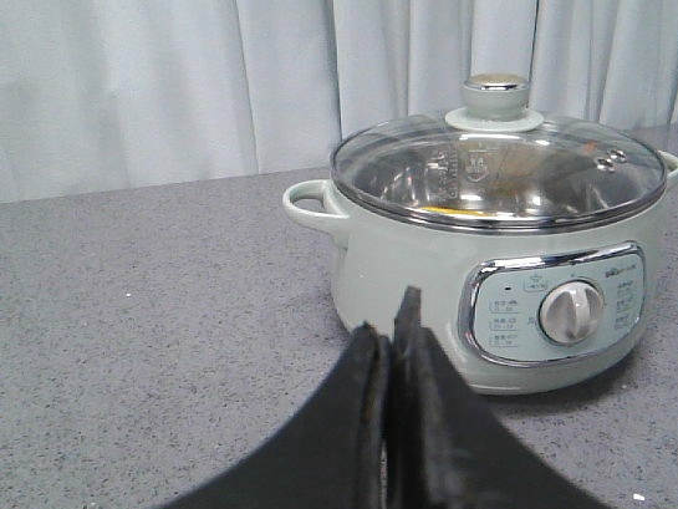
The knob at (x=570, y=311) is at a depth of 363 mm.
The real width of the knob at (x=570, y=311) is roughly 41 mm.
